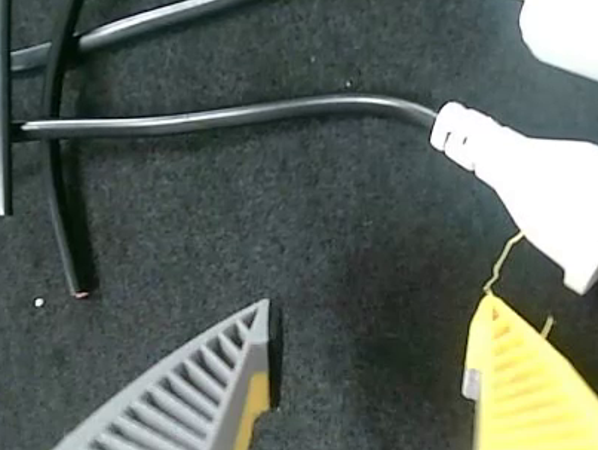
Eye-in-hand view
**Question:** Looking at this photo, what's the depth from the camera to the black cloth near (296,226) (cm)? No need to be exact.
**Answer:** 14 cm

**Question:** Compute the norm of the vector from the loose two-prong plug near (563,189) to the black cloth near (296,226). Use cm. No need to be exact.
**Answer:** 5 cm

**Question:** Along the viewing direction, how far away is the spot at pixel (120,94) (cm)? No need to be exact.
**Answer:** 16 cm

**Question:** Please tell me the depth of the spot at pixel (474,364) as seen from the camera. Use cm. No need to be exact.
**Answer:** 11 cm

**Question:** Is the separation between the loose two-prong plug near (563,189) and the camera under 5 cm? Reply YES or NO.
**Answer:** NO

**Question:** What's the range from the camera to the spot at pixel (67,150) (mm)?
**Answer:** 163 mm

